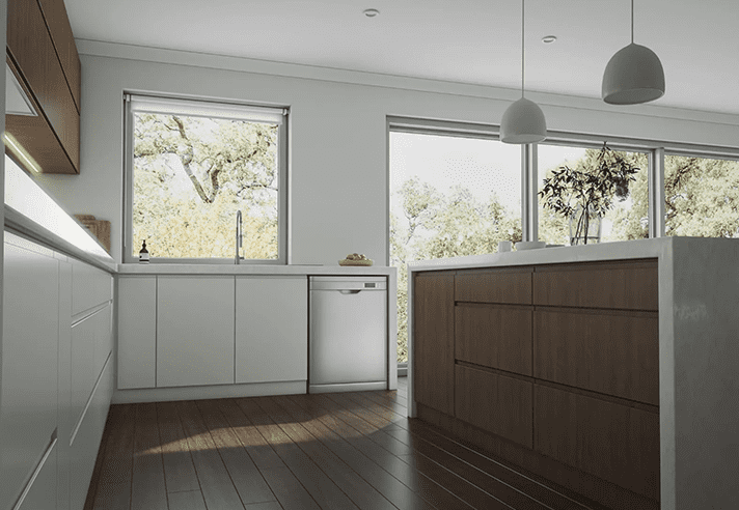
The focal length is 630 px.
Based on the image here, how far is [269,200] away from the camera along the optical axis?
17.0 feet

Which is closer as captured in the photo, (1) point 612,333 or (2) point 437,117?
(1) point 612,333

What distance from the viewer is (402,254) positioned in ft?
18.3

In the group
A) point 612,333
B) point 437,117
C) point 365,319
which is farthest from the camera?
point 437,117

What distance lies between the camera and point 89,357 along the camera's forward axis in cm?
203

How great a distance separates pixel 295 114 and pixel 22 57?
2718mm

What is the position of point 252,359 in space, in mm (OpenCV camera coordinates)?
(-815, 728, 4387)

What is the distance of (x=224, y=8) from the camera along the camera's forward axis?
4.10 meters

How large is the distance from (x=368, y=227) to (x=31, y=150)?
2570 millimetres

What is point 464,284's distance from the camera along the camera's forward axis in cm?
302

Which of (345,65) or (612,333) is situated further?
(345,65)

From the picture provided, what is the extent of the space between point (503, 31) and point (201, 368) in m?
3.17

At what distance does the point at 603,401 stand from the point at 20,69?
2581 mm

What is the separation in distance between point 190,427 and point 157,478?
91 cm

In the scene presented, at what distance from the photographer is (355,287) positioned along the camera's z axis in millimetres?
4680

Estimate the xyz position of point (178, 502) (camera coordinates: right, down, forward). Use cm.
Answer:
(-67, 87, 220)

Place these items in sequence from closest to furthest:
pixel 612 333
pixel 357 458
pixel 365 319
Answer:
pixel 612 333 < pixel 357 458 < pixel 365 319

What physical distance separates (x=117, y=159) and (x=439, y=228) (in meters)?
2.76

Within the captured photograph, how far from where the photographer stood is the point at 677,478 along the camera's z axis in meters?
1.75

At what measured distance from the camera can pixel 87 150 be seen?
4.56 m

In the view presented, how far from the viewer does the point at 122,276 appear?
4129 millimetres

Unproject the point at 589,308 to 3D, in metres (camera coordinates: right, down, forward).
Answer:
(0.76, 0.18, 2.17)

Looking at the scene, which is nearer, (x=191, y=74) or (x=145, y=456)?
(x=145, y=456)
